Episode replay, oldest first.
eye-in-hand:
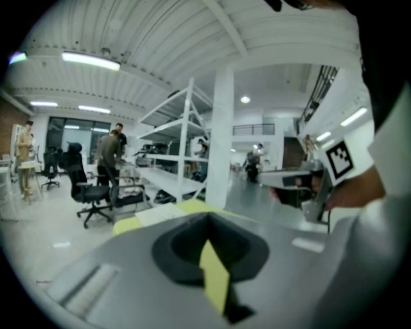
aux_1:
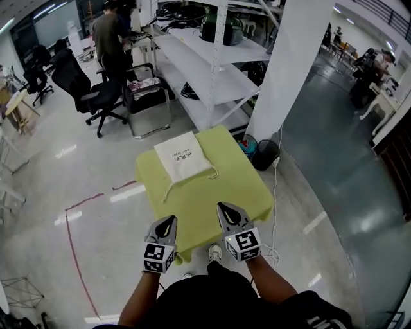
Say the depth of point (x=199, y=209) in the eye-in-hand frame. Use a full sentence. Looking through the camera, point (x=199, y=209) in the eye-in-hand frame is about 0.65 m away.
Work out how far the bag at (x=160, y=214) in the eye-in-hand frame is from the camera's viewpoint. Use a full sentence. Measured from the camera, the bag at (x=160, y=214) in the eye-in-hand frame is 0.50 m away.
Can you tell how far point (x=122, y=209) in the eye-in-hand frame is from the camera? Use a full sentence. Point (x=122, y=209) in the eye-in-hand frame is at a depth of 1.31 m.
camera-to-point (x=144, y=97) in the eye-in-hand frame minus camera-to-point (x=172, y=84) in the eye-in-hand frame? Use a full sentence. Behind point (x=172, y=84) in the eye-in-hand frame, at a greater camera distance, sits point (x=144, y=97) in the eye-in-hand frame, by 0.45 m.
